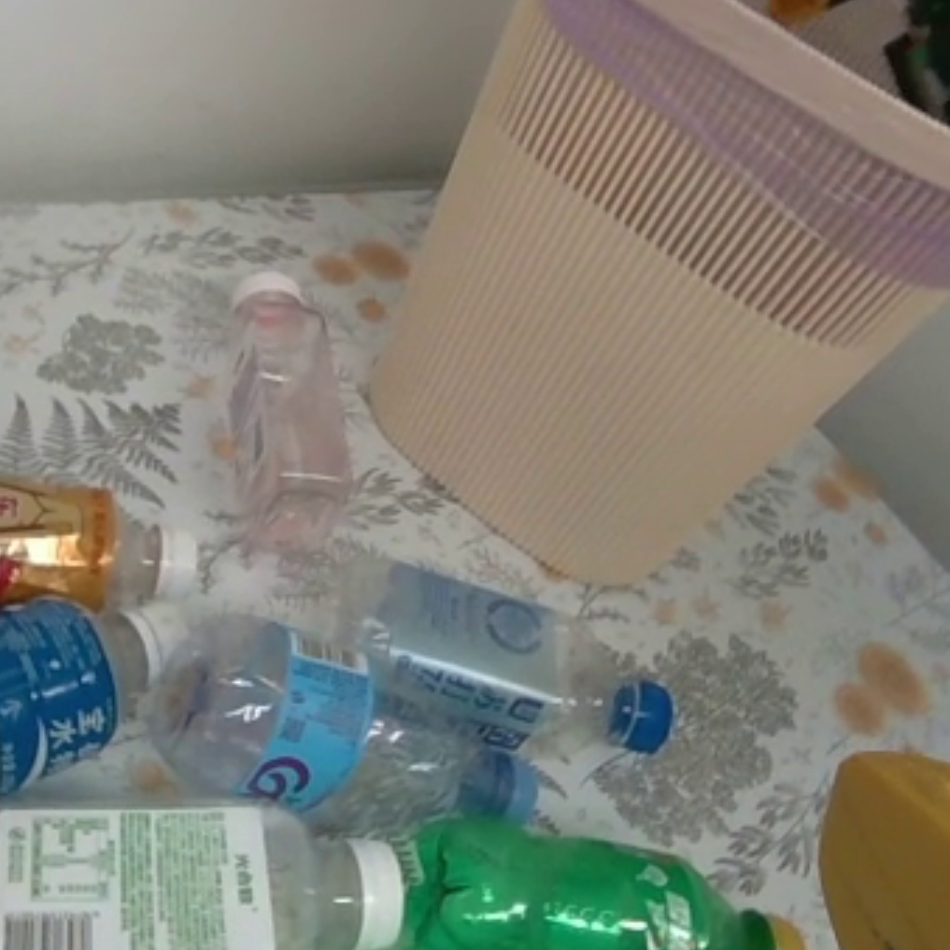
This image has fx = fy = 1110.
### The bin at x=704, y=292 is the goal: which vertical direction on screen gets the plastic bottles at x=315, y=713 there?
Up.

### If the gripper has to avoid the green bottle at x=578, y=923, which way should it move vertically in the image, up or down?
Up.

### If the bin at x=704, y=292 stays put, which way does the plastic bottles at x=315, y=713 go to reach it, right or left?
Right.

